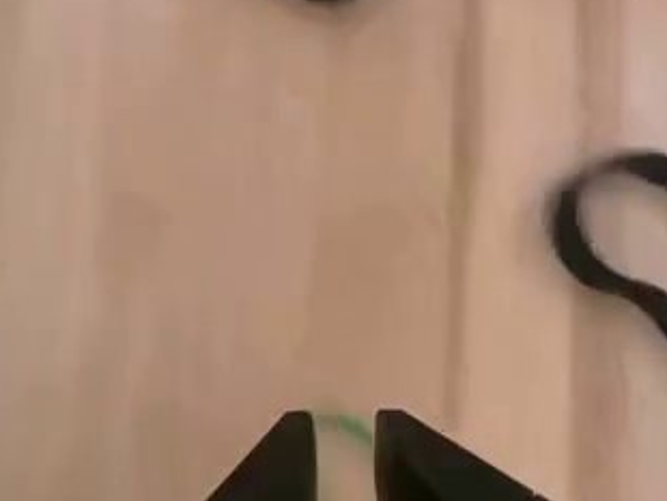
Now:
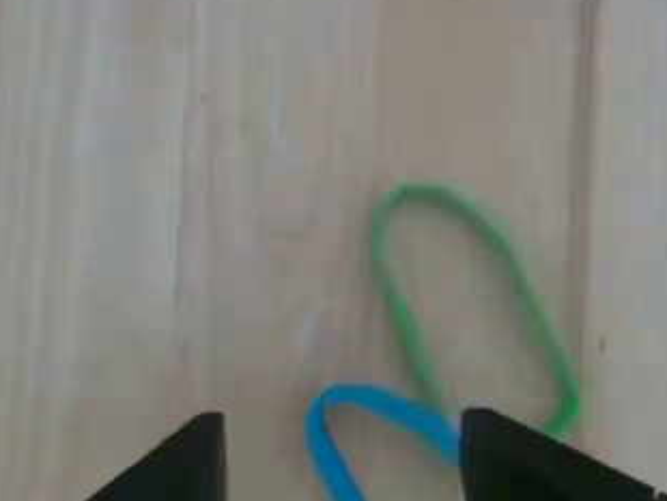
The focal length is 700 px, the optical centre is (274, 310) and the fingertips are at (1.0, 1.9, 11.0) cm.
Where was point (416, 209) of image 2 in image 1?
[325, 430]
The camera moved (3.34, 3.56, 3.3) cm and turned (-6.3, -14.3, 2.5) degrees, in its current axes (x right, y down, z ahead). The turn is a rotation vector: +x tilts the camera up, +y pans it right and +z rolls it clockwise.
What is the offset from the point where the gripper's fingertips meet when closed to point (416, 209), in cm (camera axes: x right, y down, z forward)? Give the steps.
Match in image 1: (325, 430)
Lens distortion: small
Corrected for the turn = (325, 430) rotated by (6.3, 14.3, -2.5) degrees = (510, 349)
Disparity in y = 349 - 209 = 140 px
Pixels from centre = 349 - 310 = 39 px
Depth = (focal length * move down - pixels from centre * move ahead) / disparity = (700 * 3.56 - 39 * 3.3) / 140 = (2492 - 128.7) / 140 = 2363.3 / 140 = 16.9 cm
Right of the camera = (x - centre x) * depth / focal length = (416 - 274) * 16.9 / 700 = 3.4 cm
Down from the camera = (y - centre y) * depth / focal length = (209 - 310) * 16.9 / 700 = -2.4 cm
Offset = (right, down, depth) - fingertips = (3.4, -2.4, 16.9) - (1.0, 1.9, 11.0) = (2.4, -4.3, 5.9) cm
Between the fingers? no
